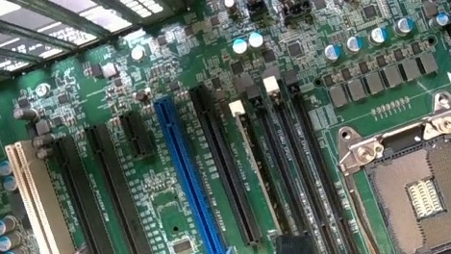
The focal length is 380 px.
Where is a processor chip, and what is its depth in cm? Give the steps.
Pixel: (421, 184)
Opposite edges: (408, 150), (444, 250)
Size in pixels = √((444 - 408)² + (250 - 150)²) = 106 px
Actual size ≈ 5.7 cm
Distance = focal length · actual size / size in pixels = 380 · 5.7 / 106 = 20.4 cm
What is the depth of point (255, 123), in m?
0.209
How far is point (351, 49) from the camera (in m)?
0.201
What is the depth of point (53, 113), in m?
0.214
